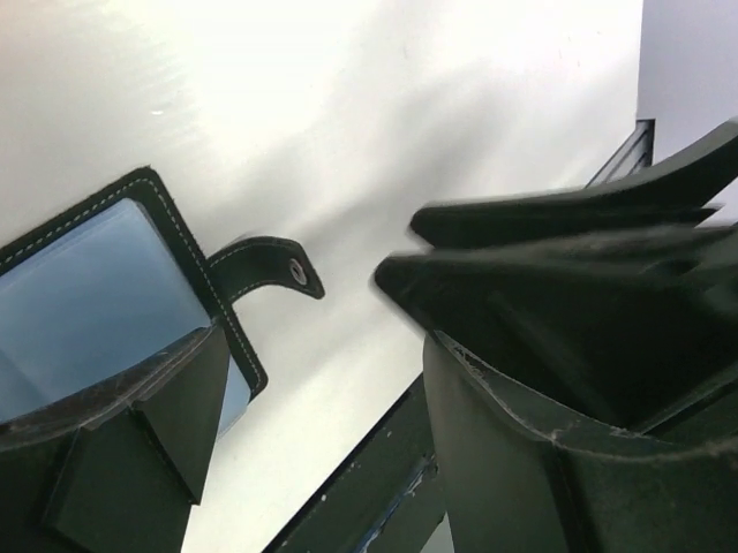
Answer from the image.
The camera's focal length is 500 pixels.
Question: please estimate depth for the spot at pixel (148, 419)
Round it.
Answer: The spot at pixel (148, 419) sits about 3 inches away.

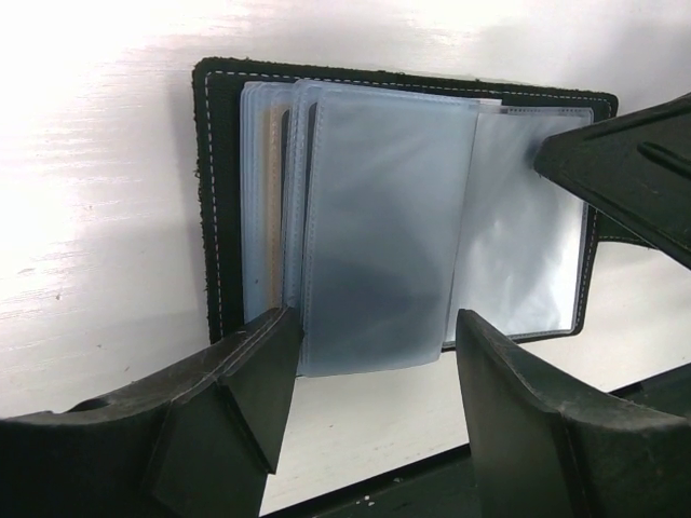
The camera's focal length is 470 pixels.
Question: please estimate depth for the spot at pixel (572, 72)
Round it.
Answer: The spot at pixel (572, 72) sits about 7 inches away.

